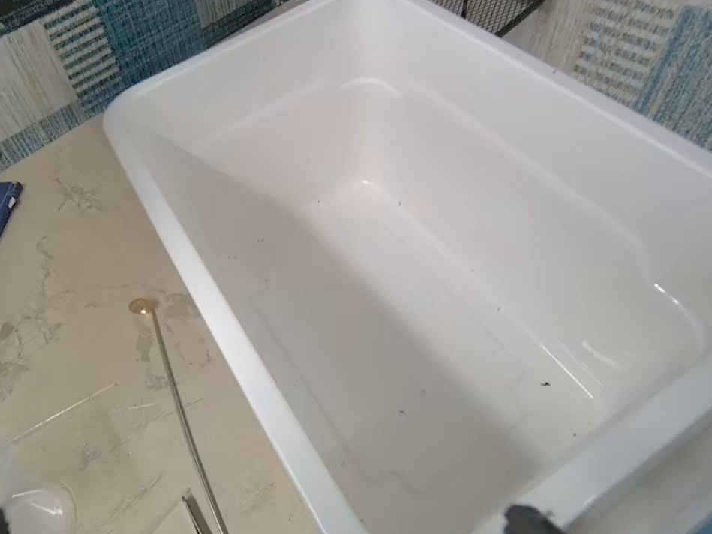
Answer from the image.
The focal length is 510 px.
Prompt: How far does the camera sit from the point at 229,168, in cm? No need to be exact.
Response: 40 cm

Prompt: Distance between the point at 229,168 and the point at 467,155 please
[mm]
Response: 181 mm

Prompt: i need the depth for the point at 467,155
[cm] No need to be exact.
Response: 39 cm

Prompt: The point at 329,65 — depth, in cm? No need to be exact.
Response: 41 cm

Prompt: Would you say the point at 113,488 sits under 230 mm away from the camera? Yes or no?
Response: No

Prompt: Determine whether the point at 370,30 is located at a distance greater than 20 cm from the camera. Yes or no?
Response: Yes

